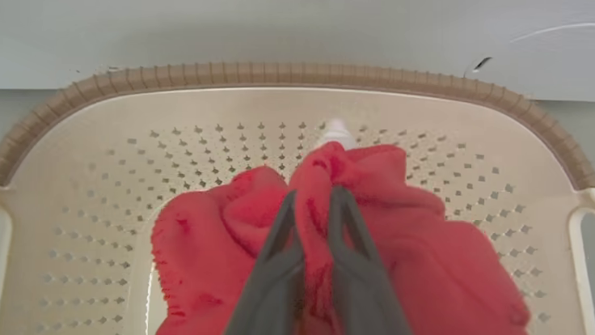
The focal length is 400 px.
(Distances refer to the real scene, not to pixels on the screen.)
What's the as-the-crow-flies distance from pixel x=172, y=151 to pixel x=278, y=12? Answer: 11.2cm.
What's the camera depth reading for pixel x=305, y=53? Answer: 26.6cm.
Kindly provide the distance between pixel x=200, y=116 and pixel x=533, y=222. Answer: 20.1cm.
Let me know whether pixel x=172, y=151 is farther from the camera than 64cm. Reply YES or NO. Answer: NO.
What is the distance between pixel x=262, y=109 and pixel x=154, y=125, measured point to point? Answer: 6.4cm.
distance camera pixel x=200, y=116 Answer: 23.6cm.
